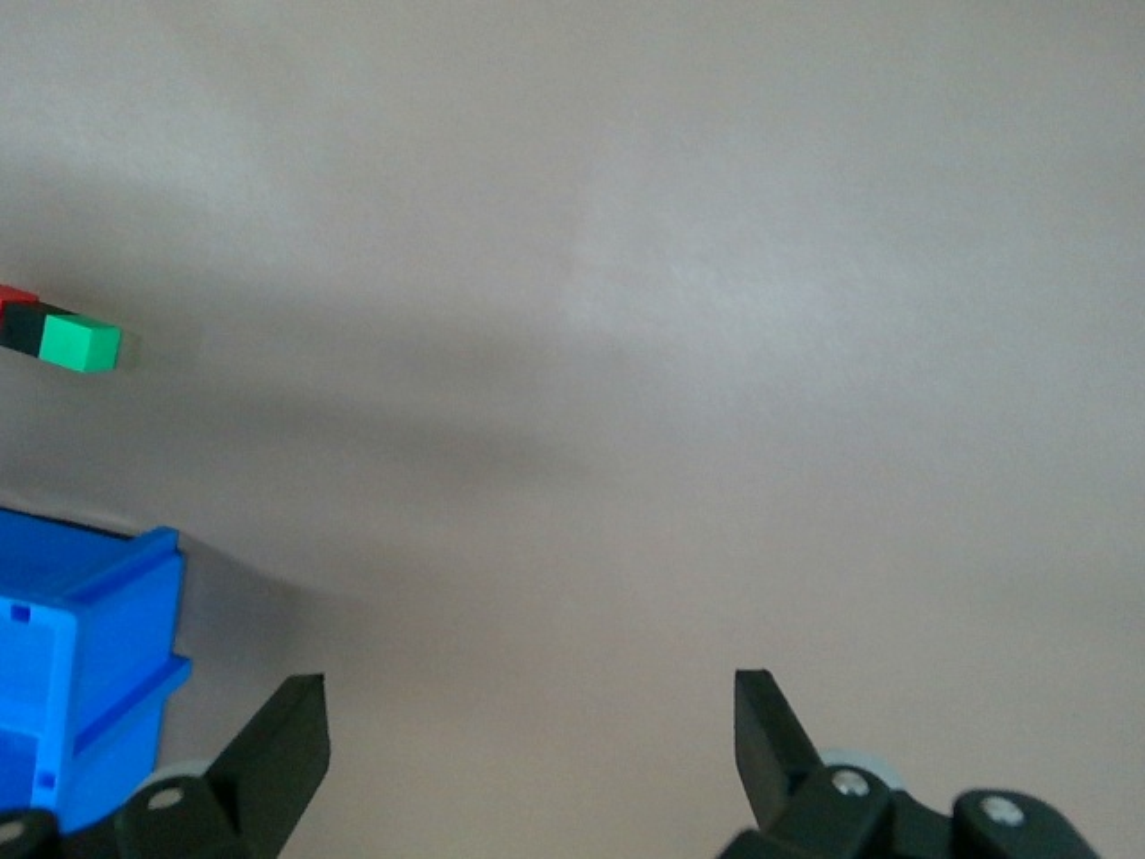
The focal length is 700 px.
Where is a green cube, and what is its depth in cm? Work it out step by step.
Location: (81, 344)
Endpoints: (75, 369), (85, 318)
Size in the image = √((85 - 75)² + (369 - 318)²) = 52 px
Actual size ≈ 4.0 cm
Depth = focal length × actual size / size in the image = 700 × 4.0 / 52 = 53.8 cm
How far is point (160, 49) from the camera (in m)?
0.516
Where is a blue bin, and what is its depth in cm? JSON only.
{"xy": [90, 598], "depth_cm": 46.6}
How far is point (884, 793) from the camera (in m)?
0.101
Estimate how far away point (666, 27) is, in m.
0.493
